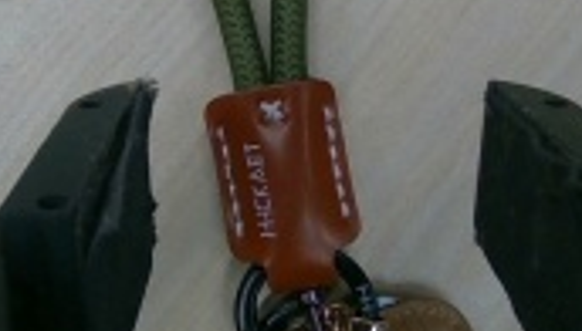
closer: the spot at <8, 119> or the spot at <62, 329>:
The spot at <62, 329>.
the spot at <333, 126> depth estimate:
13.8 centimetres.
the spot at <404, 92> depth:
15.0 centimetres.
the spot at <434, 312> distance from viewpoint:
14.9 centimetres.
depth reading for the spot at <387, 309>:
14.8 centimetres.
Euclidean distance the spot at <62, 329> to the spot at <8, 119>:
8.4 centimetres.
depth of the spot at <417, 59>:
14.9 centimetres.
